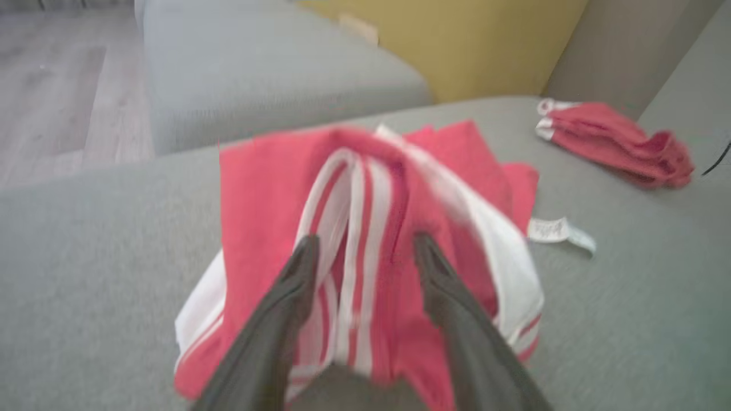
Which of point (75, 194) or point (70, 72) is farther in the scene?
point (70, 72)

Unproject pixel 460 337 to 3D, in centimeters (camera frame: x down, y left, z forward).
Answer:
(2.9, -2.3, 6.8)

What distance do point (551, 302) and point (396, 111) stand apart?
0.502 m

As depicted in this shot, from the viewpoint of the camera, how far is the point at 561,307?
18.0cm

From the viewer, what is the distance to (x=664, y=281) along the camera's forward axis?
8.37 inches

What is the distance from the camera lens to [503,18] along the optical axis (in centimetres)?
52.7

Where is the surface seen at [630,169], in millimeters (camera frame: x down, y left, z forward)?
(-53, -294, 297)

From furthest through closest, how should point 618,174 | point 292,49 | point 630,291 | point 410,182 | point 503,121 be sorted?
1. point 292,49
2. point 503,121
3. point 618,174
4. point 630,291
5. point 410,182

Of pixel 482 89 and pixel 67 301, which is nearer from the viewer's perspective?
pixel 67 301

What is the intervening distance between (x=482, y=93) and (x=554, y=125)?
0.338m

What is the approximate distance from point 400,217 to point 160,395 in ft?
0.446

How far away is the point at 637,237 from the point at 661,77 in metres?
0.756

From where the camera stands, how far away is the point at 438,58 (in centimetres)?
64.5

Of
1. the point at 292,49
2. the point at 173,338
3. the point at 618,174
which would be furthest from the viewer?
the point at 292,49

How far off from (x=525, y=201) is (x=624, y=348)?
0.397 feet

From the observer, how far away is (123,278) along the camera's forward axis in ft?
0.528

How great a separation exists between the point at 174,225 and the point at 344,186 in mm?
155

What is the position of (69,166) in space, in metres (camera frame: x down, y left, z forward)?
(-0.152, 0.882, 0.787)

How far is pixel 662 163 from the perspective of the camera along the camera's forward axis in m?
0.283

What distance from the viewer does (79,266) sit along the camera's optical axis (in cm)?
16.4

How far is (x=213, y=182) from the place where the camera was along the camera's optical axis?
23.5cm

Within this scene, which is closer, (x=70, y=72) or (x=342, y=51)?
(x=342, y=51)

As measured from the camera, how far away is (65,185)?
0.729 ft
